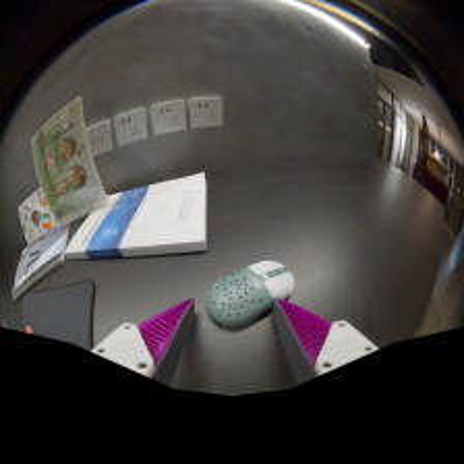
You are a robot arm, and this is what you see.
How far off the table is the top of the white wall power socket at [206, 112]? 22.4 centimetres
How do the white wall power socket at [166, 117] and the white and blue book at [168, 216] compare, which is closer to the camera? The white and blue book
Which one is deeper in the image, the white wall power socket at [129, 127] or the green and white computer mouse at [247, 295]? The white wall power socket
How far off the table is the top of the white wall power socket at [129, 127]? 22.1 centimetres
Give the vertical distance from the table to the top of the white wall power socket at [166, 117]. 22.3 centimetres
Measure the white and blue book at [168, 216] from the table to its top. 3.5 centimetres
